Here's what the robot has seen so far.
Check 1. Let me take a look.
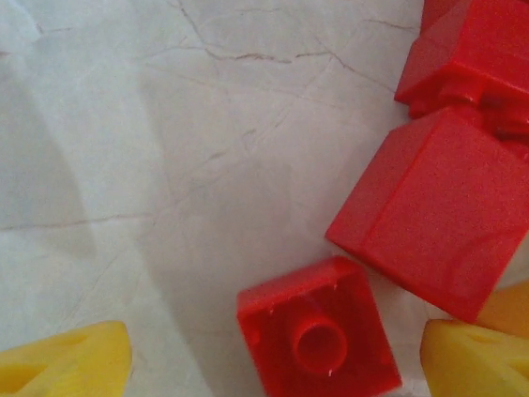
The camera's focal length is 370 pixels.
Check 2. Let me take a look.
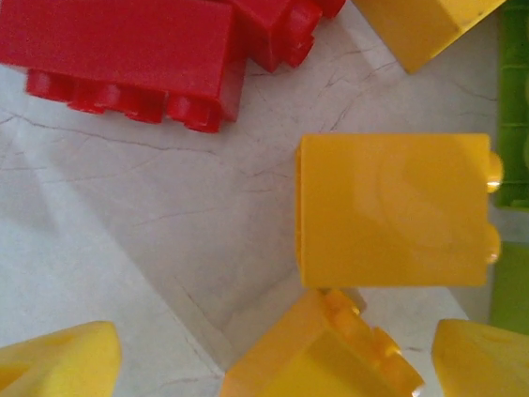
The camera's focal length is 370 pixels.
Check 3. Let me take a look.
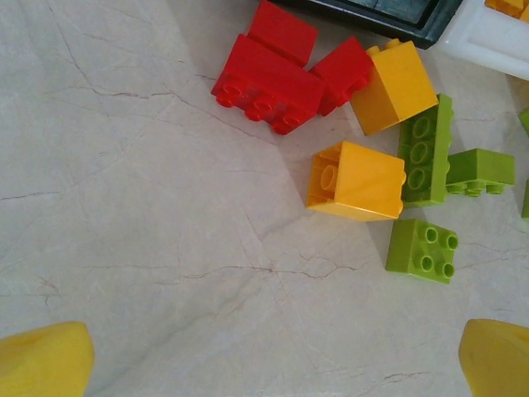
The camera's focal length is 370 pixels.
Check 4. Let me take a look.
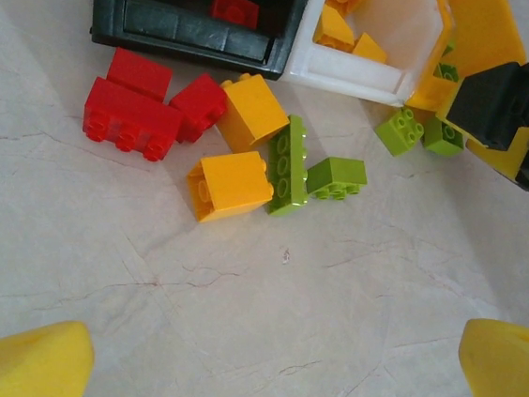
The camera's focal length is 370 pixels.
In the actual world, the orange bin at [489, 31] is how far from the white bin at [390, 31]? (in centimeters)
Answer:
~12.3cm
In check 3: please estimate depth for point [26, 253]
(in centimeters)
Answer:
~15.6cm
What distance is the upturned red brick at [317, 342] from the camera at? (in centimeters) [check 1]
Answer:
~8.9cm
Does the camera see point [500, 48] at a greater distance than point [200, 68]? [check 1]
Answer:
nope
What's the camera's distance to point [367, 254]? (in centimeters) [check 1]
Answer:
~8.1cm
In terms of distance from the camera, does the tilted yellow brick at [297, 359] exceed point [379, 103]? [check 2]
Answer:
nope
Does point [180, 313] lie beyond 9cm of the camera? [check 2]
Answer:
yep
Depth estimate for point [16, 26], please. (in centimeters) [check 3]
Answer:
~16.4cm
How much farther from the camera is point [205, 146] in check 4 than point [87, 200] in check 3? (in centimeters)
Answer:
8.1cm
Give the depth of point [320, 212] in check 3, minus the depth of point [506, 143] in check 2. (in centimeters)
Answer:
10.6cm
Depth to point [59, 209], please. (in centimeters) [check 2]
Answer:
~10.9cm
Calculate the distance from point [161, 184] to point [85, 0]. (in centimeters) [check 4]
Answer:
~12.9cm
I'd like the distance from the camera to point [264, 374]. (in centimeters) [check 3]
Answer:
~18.5cm
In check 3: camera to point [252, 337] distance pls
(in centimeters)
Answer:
~18.5cm
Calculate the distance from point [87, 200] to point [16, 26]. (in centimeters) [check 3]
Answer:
~8.3cm
